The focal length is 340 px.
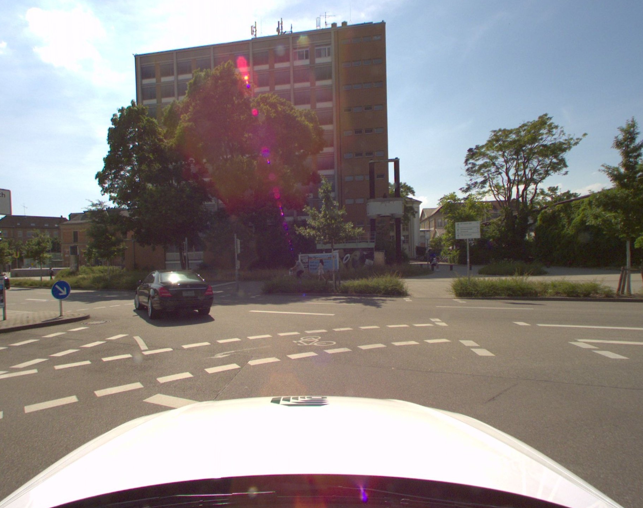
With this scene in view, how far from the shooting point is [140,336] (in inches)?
292

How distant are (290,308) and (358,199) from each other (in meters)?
45.4

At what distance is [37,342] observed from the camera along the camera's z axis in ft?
22.7

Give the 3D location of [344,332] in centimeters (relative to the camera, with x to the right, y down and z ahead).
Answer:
(48, 178, 783)

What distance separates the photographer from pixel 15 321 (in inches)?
352

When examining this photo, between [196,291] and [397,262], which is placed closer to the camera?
[196,291]

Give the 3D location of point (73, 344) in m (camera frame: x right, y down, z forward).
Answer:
(-5.21, 1.87, 6.72)

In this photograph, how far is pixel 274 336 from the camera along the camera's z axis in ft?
24.5

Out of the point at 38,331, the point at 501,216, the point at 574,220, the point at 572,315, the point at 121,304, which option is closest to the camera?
the point at 38,331

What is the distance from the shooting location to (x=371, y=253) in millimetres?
28261

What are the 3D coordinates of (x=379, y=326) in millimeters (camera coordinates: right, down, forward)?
(1402, 1783, 8639)

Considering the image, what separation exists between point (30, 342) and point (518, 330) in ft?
35.3

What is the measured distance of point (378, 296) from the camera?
16.6 metres

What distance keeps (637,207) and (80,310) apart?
2128 cm

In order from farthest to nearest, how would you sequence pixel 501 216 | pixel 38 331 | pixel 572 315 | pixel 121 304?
pixel 501 216 → pixel 121 304 → pixel 572 315 → pixel 38 331

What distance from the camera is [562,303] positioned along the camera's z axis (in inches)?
531

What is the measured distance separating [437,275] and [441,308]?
1506 centimetres

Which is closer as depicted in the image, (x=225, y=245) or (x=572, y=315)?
(x=572, y=315)

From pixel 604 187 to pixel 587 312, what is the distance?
5.98m

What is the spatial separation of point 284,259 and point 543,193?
32.6 meters

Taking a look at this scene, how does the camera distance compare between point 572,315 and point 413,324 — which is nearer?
point 413,324

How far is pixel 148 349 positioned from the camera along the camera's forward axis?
6.29 m

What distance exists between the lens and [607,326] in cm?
854
